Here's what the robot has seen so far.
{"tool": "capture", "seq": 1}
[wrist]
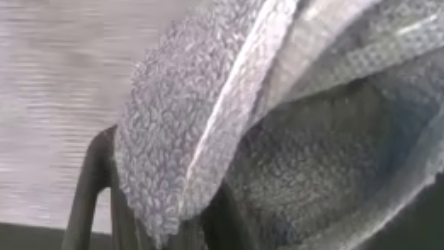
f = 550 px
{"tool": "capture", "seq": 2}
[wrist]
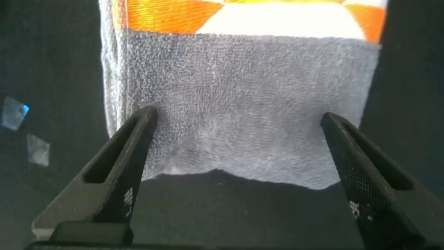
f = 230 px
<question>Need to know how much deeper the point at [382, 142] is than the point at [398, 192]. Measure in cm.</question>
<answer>9.9</answer>
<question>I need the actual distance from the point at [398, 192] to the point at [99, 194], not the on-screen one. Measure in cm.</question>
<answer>10.1</answer>
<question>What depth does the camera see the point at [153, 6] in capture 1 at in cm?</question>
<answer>18.4</answer>
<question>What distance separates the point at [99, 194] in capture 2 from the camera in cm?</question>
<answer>7.4</answer>
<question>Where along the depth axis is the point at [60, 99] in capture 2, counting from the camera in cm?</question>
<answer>18.5</answer>
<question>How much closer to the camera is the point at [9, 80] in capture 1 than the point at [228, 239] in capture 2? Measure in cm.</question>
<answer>3.3</answer>
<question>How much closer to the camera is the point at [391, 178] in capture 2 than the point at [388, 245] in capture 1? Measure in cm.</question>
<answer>14.5</answer>
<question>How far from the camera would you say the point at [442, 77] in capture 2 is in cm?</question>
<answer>16.0</answer>
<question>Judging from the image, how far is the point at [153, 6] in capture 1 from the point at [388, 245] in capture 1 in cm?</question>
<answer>13.0</answer>
